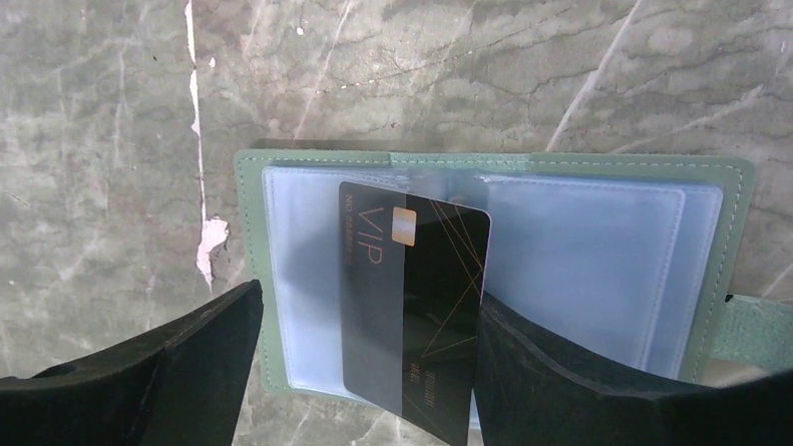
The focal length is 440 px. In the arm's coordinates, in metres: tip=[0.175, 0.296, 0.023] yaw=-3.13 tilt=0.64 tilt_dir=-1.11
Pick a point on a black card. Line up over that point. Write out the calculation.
Black card: pixel (413, 238)
Where the gripper would land: (366, 285)
Offset right in the image ≈ 0.017 m
Offset up in the image ≈ 0.021 m
Image right, in the arm's axes = (cos(yaw), sin(yaw)) = (cos(-3.13), sin(-3.13)) = (-1.000, -0.012)
Image up, in the arm's axes = (-sin(yaw), cos(yaw)) = (0.012, -1.000)
Move = offset right × image right + offset up × image up = 0.017 × (-1.000, -0.012) + 0.021 × (0.012, -1.000) = (-0.017, -0.021) m
Target = tip + move = (0.175, 0.296) + (-0.017, -0.021) = (0.158, 0.275) m
Length of the move = √((-0.017)² + (-0.021)²) = 0.027 m
Lined up before the move (within 0.02 m)? 0.027 ≥ 0.02, so no
